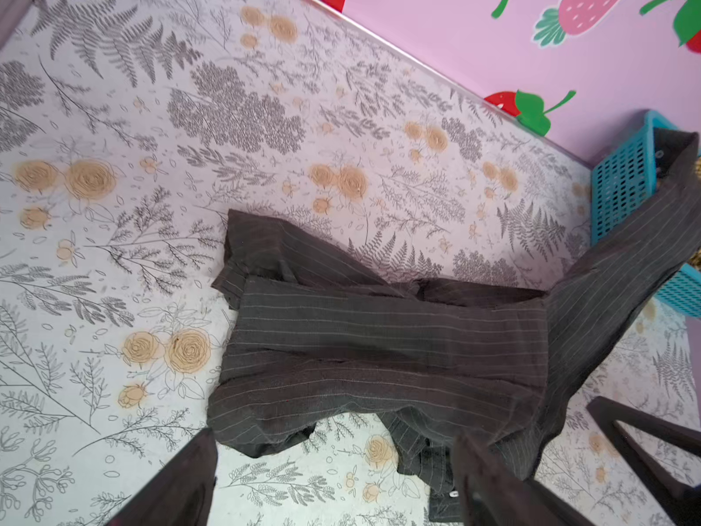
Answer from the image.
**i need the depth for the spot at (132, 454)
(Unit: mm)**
237mm.

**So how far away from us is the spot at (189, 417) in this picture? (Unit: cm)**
25.9cm.

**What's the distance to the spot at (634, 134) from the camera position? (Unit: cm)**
55.9cm.

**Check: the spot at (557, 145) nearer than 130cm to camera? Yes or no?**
Yes.

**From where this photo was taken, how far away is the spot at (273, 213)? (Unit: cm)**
33.7cm.

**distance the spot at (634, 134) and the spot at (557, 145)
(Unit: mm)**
112mm.

